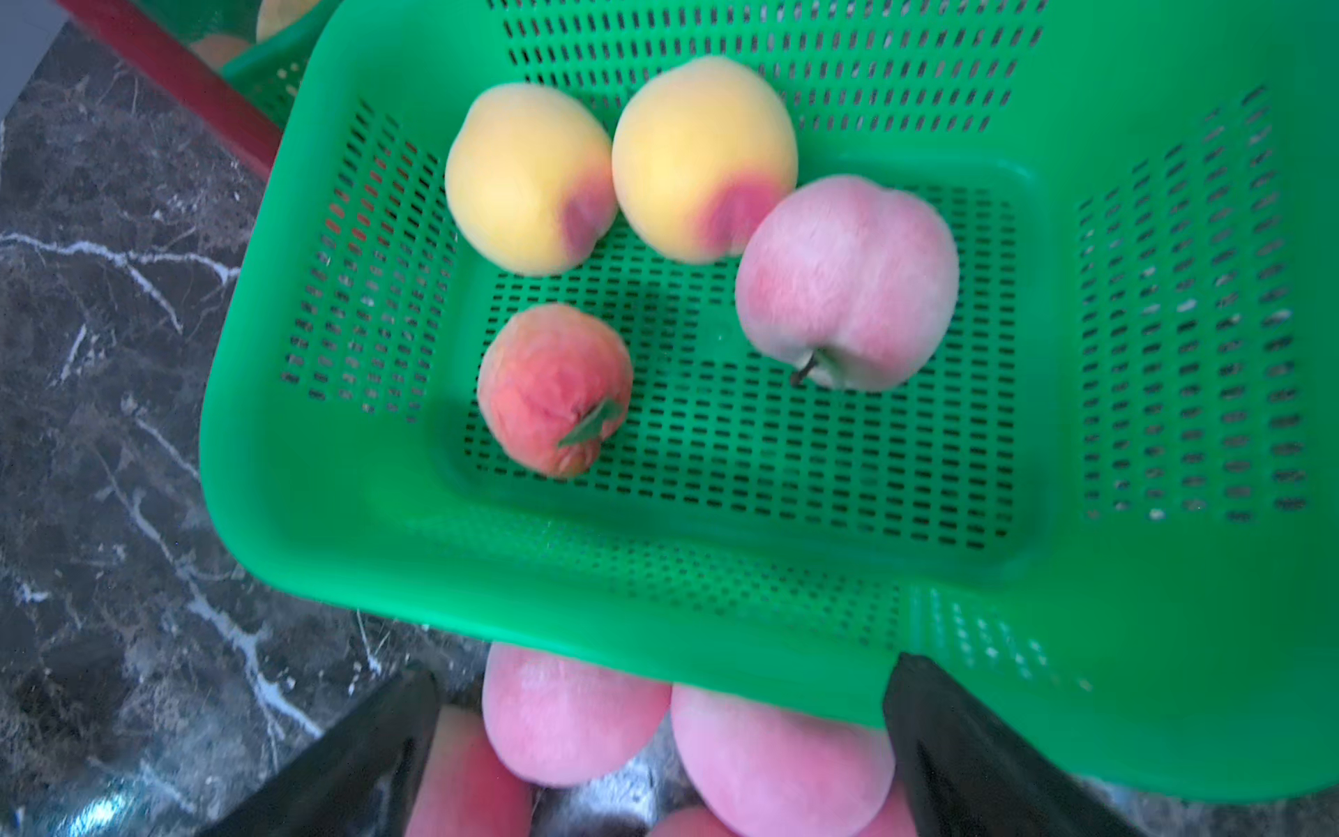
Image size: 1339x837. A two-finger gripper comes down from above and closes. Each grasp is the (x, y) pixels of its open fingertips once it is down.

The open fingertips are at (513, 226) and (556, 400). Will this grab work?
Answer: No

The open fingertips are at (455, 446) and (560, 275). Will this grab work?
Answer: No

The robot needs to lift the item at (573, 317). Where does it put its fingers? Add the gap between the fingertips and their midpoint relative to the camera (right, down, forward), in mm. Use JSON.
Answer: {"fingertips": [[508, 483], [610, 303]], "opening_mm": 89, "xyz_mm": [-48, -10, 212]}

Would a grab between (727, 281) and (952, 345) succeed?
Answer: Yes

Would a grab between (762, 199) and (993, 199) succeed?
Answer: No

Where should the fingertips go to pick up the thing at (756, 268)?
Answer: [[734, 260], [957, 329]]

